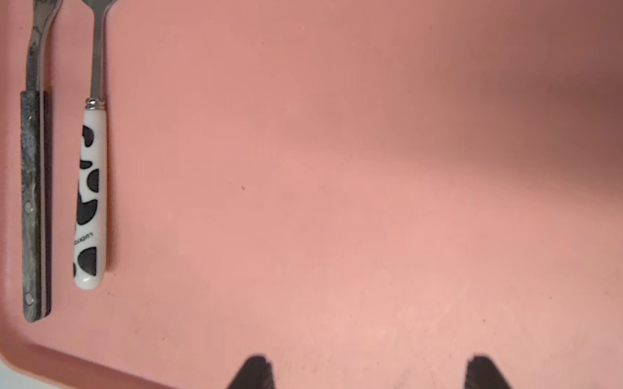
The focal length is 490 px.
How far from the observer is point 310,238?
0.709 ft

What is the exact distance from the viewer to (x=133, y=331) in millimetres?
271

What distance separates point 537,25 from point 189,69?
0.515ft

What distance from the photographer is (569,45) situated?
0.514ft

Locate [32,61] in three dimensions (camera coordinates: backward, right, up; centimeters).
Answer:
(-27.2, -14.8, 6.8)

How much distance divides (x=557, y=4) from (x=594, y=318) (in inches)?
4.06

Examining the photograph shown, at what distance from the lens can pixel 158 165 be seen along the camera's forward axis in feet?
0.821

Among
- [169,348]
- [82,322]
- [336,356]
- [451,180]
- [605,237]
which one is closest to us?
[605,237]

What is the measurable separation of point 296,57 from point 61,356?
20.4 cm

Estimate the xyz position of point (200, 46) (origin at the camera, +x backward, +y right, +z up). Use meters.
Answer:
(-0.230, -0.052, 0.066)

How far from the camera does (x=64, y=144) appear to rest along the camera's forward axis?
28.0 cm

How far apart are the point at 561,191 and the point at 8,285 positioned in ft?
0.986

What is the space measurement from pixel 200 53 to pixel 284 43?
0.045 m

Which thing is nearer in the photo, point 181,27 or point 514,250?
point 514,250

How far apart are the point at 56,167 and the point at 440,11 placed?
222 millimetres

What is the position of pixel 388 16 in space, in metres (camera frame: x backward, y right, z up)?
(-0.185, 0.031, 0.067)

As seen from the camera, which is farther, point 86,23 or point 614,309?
point 86,23

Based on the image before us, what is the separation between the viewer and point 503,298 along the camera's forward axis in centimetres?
18.2

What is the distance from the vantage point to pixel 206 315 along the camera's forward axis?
0.813 feet

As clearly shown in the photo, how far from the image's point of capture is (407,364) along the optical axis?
20.3cm

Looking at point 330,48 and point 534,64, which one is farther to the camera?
point 330,48

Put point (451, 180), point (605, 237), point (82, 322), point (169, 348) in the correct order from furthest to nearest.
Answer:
1. point (82, 322)
2. point (169, 348)
3. point (451, 180)
4. point (605, 237)

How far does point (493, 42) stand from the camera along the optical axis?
6.62 inches
